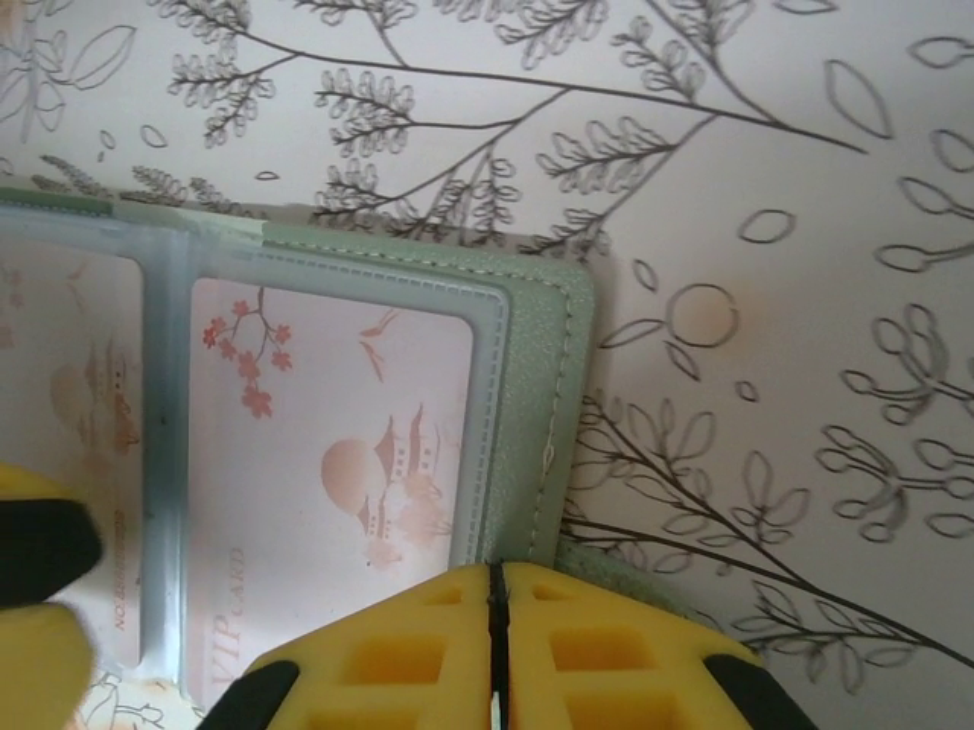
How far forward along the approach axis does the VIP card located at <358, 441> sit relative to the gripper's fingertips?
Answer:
About 1.5 centimetres
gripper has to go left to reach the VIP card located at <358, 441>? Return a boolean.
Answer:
True
